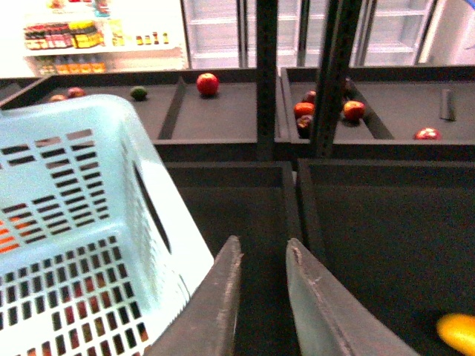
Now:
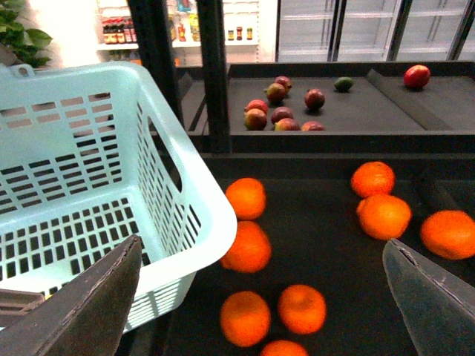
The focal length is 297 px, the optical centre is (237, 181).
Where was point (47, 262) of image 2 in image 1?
[24, 316]
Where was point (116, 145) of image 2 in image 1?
[100, 182]
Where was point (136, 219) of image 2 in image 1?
[124, 261]
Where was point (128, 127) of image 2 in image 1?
[113, 165]
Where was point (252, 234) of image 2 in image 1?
hidden
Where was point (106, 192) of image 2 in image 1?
[91, 230]
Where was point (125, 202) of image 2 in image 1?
[113, 240]
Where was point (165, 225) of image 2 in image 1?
[154, 278]
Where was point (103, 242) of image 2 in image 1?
[89, 290]
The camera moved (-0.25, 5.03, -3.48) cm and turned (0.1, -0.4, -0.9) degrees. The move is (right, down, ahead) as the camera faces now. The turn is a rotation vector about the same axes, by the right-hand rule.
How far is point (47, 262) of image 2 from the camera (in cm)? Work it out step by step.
In image 1: (24, 316)
Lens distortion: small
Without the rotation = (24, 316) rotated by (-0.1, 0.4, 0.9) degrees = (25, 313)
Shift in y = 313 − 262 = 51 px
Pixels from centre = 313 − 181 = 132 px
Depth = (focal length × move down − pixels from centre × move ahead) / shift = (297 × 5.03 − 132 × (-3.48)) / 51 = (1493.91 − (-459.36)) / 51 = 1953.27 / 51 = 38.3 cm
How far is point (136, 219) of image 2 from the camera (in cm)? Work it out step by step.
In image 1: (124, 261)
Lens distortion: small
Without the rotation = (124, 261) rotated by (-0.1, 0.4, 0.9) degrees = (125, 260)
Shift in y = 260 − 219 = 41 px
Pixels from centre = 260 − 181 = 79 px
Depth = (focal length × move down − pixels from centre × move ahead) / shift = (297 × 5.03 − 79 × (-3.48)) / 41 = (1493.91 − (-274.92)) / 41 = 1768.83 / 41 = 43.1 cm
